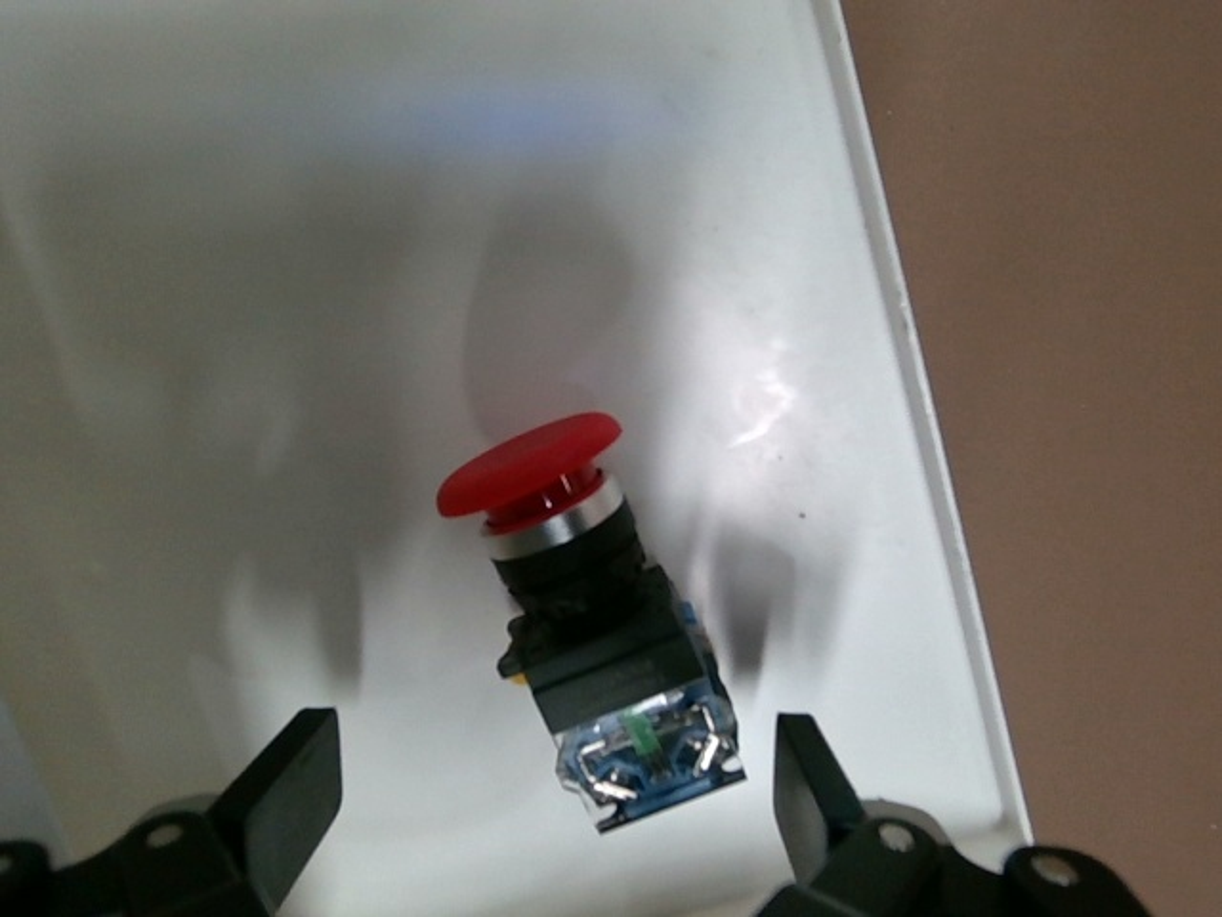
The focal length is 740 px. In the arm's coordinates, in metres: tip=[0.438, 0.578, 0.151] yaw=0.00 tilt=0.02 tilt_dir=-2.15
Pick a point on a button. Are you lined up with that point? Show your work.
Button: pixel (573, 593)
Spot straight below the gripper: (567, 730)
Error right in the image ≈ 0.004 m
Error up in the image ≈ 0.038 m
Image right, in the arm's axes = (cos(yaw), sin(yaw)) = (cos(0.00), sin(0.00)) = (1.000, 0.000)
Image up, in the arm's axes = (-sin(yaw), cos(yaw)) = (0.000, 1.000)
Move = error right × image right + error up × image up = 0.004 × (1.000, 0.000) + 0.038 × (0.000, 1.000) = (0.004, 0.038) m
Target = tip + move = (0.438, 0.578) + (0.004, 0.038) = (0.442, 0.616) m
Distance to move = √(0.004² + 0.038²) = 0.038 m
Lined up (within 0.02 m)? 0.038 ≥ 0.02, so no
